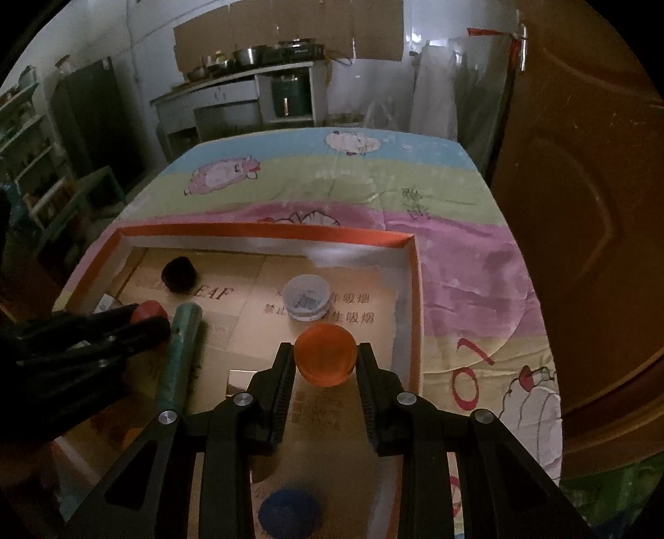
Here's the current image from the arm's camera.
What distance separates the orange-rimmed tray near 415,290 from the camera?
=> roughly 0.14 meters
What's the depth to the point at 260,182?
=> roughly 0.29 meters
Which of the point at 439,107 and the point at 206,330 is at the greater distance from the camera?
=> the point at 439,107
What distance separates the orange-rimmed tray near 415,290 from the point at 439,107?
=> roughly 1.19 meters
